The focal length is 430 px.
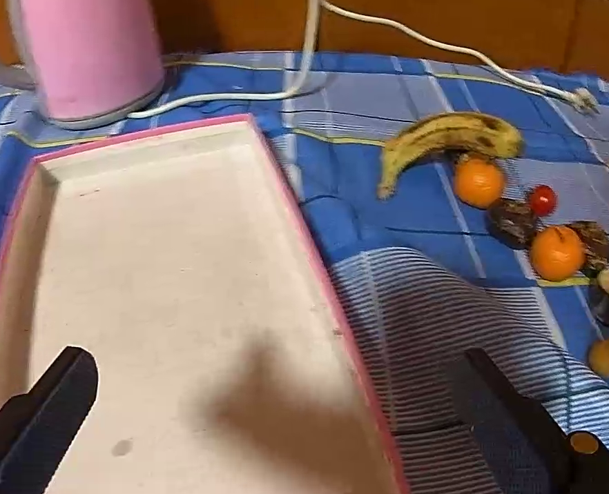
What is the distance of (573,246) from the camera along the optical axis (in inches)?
9.71

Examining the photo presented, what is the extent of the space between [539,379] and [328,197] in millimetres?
174

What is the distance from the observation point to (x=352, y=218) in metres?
0.264

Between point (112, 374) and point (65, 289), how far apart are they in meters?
0.075

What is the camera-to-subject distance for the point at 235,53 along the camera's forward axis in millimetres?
496

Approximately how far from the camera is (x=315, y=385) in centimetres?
20.4

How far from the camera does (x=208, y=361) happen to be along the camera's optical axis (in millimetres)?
212

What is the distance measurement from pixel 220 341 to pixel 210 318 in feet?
0.053

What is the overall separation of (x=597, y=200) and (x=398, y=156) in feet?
0.678

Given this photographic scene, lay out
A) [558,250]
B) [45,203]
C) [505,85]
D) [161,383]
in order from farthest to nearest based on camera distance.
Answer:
[505,85]
[45,203]
[558,250]
[161,383]

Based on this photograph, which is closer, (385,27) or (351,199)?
(351,199)

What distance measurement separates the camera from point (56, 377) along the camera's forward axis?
8.1 cm

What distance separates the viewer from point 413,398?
19.9 centimetres

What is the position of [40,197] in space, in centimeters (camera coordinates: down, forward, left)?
(-3.7, 28.9, 20.9)

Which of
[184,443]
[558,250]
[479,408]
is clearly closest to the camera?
[479,408]

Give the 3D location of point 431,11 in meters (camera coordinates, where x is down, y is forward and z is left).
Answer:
(-0.310, 0.486, -0.176)

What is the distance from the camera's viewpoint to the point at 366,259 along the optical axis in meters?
0.244

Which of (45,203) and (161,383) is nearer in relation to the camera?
(161,383)

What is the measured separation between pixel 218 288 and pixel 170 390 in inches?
2.76

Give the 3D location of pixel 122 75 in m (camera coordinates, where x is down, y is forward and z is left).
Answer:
(-0.165, 0.359, 0.174)

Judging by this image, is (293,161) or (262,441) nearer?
(262,441)

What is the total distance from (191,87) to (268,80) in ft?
0.279

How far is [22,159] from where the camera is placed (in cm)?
33.0
